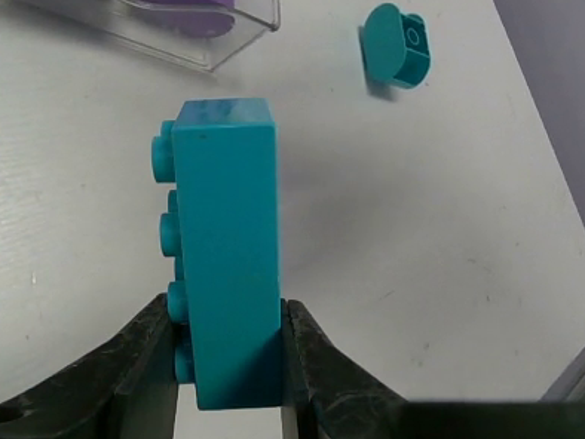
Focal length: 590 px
Q1. Estimate the distance that separates the brick located at (x=227, y=248) and the point at (x=547, y=381). Answer in cm.
A1. About 51.5 cm.

Q2. What is the true 3D distance from the point at (x=339, y=36) to the point at (x=147, y=131)? Answer in cm.
A2. About 20.6 cm.

Q3. What's the z-distance of the brick located at (x=227, y=248) from the camera? Answer in cm.
A3. About 11.4 cm.

